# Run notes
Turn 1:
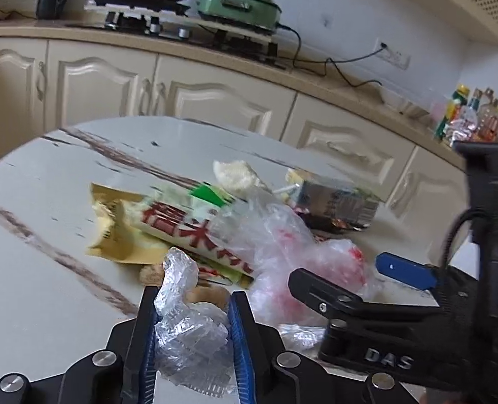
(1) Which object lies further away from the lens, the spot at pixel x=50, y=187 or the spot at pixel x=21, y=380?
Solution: The spot at pixel x=50, y=187, it's more distant.
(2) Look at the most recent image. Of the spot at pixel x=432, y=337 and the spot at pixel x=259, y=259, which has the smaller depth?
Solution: The closer one is the spot at pixel x=432, y=337.
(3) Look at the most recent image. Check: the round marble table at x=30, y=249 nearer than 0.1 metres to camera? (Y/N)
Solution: N
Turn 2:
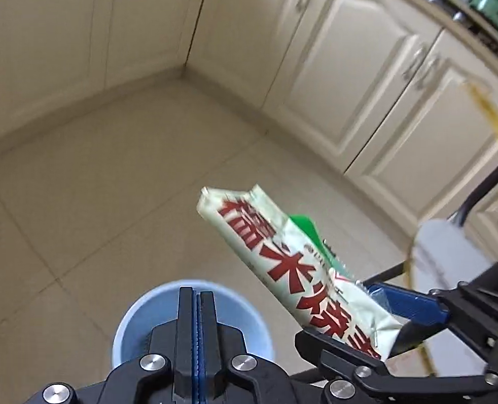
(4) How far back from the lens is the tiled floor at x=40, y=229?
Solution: That's 0.78 metres.
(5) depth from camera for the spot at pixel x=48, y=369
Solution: Its depth is about 0.57 metres.
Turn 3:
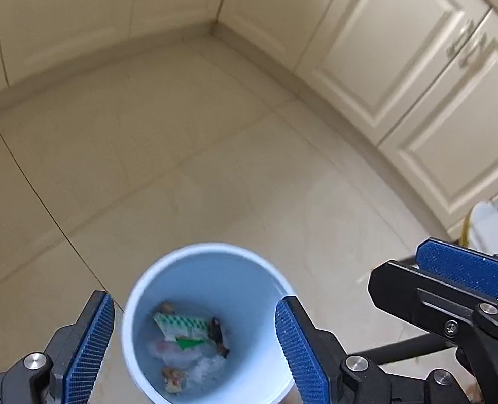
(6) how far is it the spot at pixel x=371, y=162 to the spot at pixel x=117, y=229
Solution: The distance is about 0.96 metres.
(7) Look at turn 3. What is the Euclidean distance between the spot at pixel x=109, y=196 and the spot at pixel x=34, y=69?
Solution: Approximately 0.46 metres.
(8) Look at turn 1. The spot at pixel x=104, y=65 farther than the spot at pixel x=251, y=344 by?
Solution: 0.79 metres farther.
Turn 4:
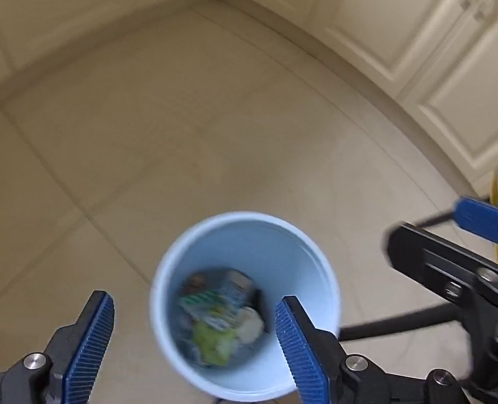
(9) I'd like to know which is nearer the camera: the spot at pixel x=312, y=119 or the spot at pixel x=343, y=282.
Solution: That would be the spot at pixel x=343, y=282.
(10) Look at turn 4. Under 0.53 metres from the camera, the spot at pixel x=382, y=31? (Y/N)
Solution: N
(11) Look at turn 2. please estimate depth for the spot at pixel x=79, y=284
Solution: Close to 0.73 metres.
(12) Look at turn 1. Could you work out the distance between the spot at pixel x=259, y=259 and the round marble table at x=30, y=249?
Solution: About 0.19 metres.
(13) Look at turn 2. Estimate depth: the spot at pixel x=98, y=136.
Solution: Looks like 1.06 metres.
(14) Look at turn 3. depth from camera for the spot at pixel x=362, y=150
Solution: The spot at pixel x=362, y=150 sits about 1.21 metres away.
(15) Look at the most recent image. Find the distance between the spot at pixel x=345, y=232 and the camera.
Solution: 0.85 metres from the camera.
